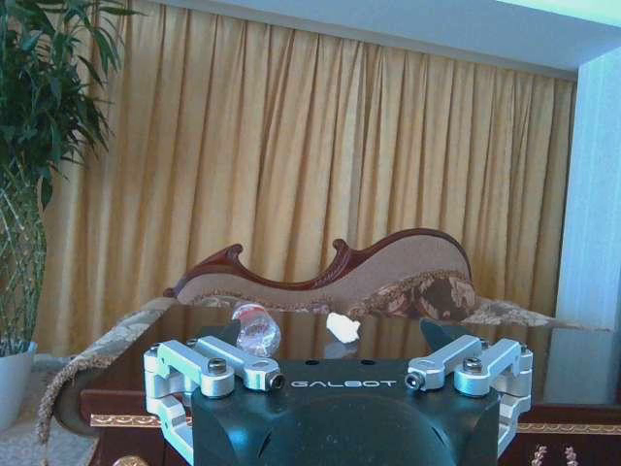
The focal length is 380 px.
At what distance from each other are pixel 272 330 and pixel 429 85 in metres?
2.732

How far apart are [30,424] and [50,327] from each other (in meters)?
0.757

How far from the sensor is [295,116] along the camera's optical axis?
2.612 m

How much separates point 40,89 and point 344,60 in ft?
5.973

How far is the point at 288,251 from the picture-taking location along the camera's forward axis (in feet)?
8.623

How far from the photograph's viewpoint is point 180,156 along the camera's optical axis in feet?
8.142

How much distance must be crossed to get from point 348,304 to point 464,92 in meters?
1.917

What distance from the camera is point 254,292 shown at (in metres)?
1.957

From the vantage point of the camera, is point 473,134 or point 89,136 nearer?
point 89,136

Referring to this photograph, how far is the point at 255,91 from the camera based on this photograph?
8.330 ft

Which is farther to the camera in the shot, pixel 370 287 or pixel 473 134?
pixel 473 134

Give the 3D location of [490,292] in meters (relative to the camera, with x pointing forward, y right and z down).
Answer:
(2.852, 1.325, 0.410)

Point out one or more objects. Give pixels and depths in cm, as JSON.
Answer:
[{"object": "white paper wad", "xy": [342, 327], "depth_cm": 70.8}, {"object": "red cap", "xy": [252, 313], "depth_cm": 59.4}]

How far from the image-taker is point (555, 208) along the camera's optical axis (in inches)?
117.61

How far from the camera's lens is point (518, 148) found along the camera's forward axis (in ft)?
9.636

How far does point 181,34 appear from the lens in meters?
2.458

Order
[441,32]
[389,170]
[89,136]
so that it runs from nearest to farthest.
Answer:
[89,136], [441,32], [389,170]

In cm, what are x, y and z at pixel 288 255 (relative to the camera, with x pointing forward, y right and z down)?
(263.1, -16.8, 12.3)
